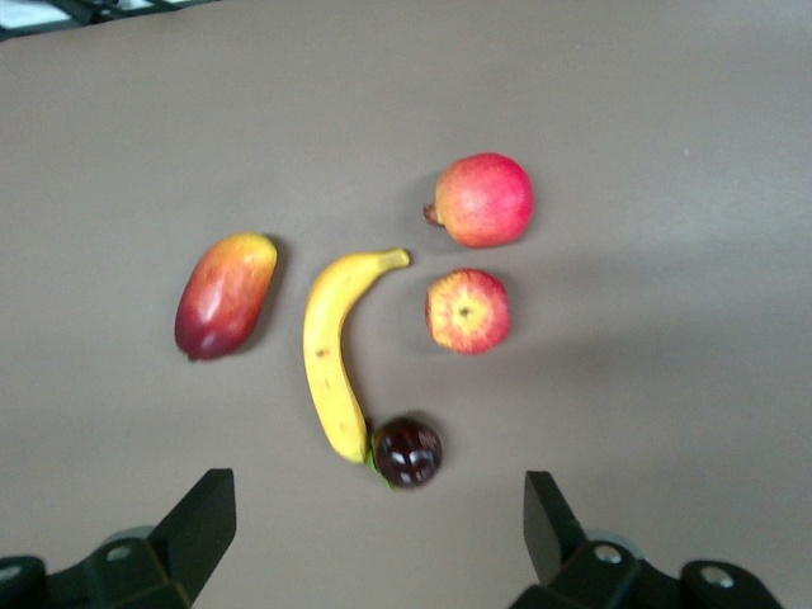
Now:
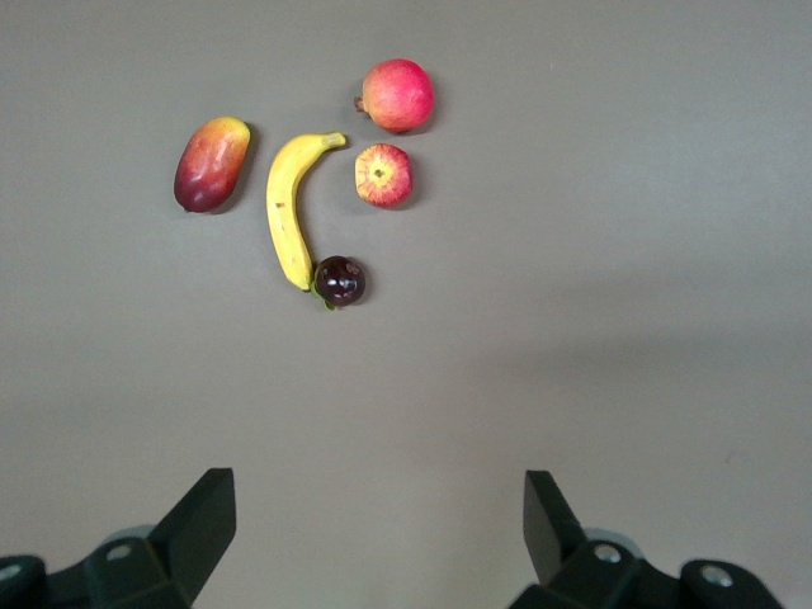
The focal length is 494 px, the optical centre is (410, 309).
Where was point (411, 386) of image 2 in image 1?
[505, 584]
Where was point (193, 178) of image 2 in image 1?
[200, 319]
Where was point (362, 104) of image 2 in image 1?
[435, 214]
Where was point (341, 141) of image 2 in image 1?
[405, 260]
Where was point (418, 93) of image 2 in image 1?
[519, 202]
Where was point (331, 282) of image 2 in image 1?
[397, 457]
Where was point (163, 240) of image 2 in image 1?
[161, 391]
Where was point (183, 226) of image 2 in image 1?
[188, 373]
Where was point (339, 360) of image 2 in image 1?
[404, 550]
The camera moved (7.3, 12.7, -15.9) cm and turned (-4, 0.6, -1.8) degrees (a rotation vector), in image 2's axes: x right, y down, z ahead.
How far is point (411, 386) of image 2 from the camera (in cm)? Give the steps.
In image 1: (505, 584)
Lens distortion: small
With the camera's turn undone = (505, 584) rotated by (4, -0.6, 1.8) degrees = (489, 543)
Parallax in y = 543 - 386 = 157 px
Pixels from centre = 543 - 309 = 234 px
Depth = (focal length · move down - pixels from centre · move ahead) / parallax = (494 · 12.7 - 234 · (-15.9)) / 157 = (6273.8 - (-3720.6)) / 157 = 9994.4 / 157 = 63.7 cm
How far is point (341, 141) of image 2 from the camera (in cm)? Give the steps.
In image 1: (405, 260)
Lens distortion: small
With the camera's turn undone = (405, 260) rotated by (4, -0.6, 1.8) degrees = (402, 225)
Parallax in y = 225 - 141 = 84 px
Pixels from centre = 225 - 309 = -84 px
Depth = (focal length · move down - pixels from centre · move ahead) / parallax = (494 · 12.7 - (-84) · (-15.9)) / 84 = (6273.8 - 1335.6) / 84 = 4938.2 / 84 = 58.8 cm
